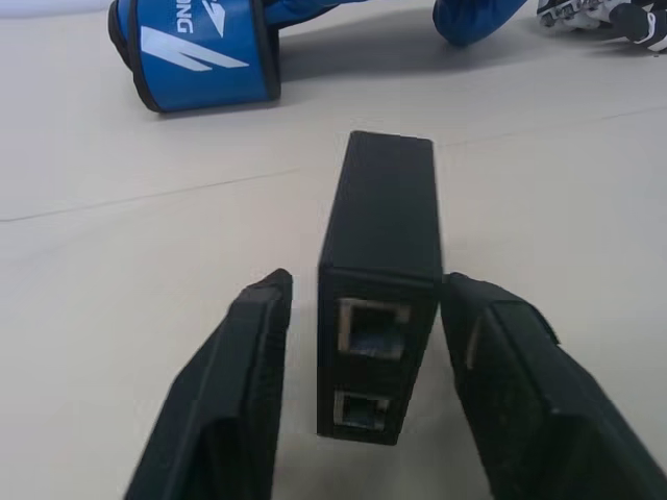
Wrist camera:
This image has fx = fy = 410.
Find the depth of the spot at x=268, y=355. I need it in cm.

About 7.8 cm

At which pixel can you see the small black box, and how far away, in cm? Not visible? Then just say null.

x=381, y=241, 8.0 cm

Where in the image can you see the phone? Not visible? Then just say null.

null

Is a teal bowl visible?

No

